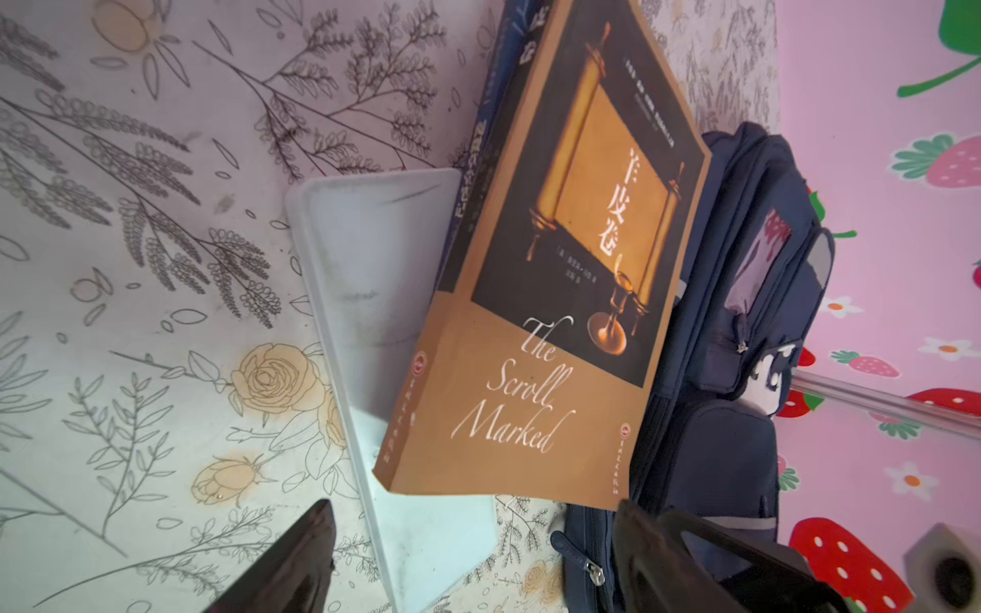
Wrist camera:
The gripper stays where it is. In which sideways direction in the picture should the zip at (570, 552) be moved to line up with it? Answer: left
Is the book at (519, 414) within 40mm of the axis the gripper points along? Write 1 for yes and 0 for no. Answer: 1
Which vertical direction in the image leads the gripper away from the zip at (570, 552)? Answer: up
If the zip at (570, 552) were picked up and set down at the bag at (761, 248), which way would it have moved across the image: left or right? Answer: right
If the bag at (761, 248) is the reference, is the book at (519, 414) farther from the camera or closer? Answer: closer
Moving the bag at (761, 248) toward the book at (519, 414): up or down, as seen in the picture? Answer: down
Does the book at (519, 414) have to move farther from or closer to the camera to get to the zip at (570, 552)? Answer: farther
